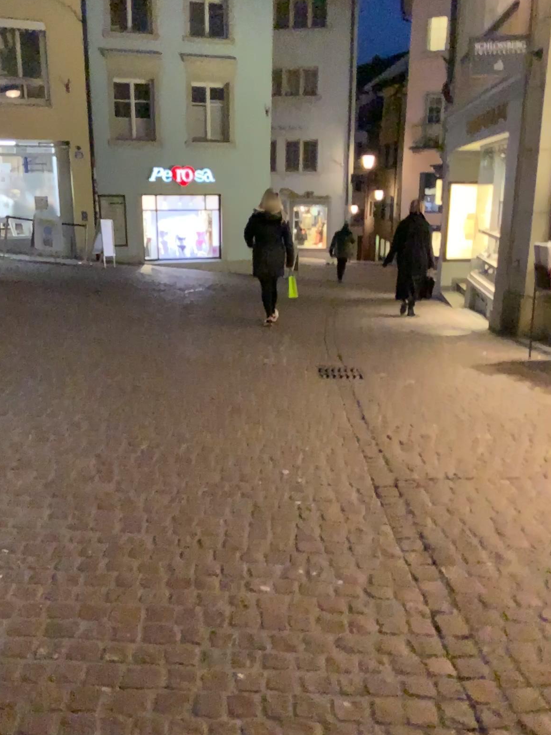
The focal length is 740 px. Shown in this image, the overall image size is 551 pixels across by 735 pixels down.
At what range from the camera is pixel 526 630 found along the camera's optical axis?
2388 millimetres

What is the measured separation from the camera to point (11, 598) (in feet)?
7.87

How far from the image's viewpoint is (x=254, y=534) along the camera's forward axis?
299 centimetres

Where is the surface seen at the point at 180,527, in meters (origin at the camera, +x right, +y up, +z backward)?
(-0.39, -0.65, -3.01)

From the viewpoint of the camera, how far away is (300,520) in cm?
314

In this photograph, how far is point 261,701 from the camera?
1.99 m

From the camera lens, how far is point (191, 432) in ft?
13.9

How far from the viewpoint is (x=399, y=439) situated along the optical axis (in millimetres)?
4270

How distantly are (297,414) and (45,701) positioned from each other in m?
2.95

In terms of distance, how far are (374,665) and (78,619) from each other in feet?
3.04

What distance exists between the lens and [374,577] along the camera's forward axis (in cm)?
271

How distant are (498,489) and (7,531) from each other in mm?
2209

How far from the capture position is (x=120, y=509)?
3.13 m

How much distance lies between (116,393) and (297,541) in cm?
236

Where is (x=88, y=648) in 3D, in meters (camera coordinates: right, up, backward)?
(-0.55, -0.83, -2.16)

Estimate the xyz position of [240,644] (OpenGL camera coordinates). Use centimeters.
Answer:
(-11, -84, -224)

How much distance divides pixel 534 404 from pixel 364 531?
2386mm
